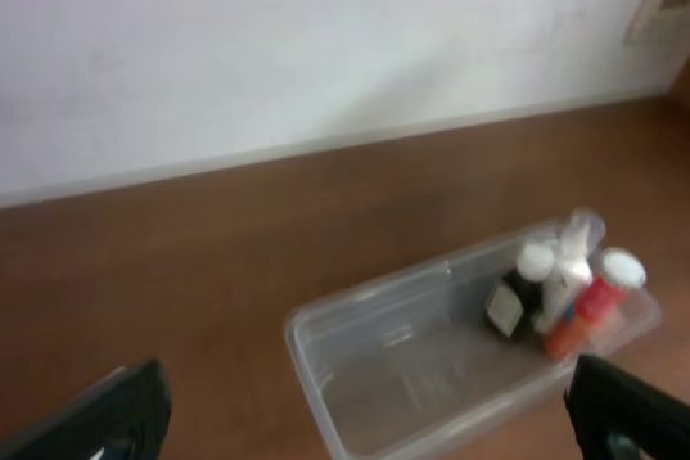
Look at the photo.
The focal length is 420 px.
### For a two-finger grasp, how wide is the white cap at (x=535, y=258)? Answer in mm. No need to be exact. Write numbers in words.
Thirty-two millimetres

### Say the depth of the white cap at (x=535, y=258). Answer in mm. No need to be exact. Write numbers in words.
Three hundred eighty-three millimetres

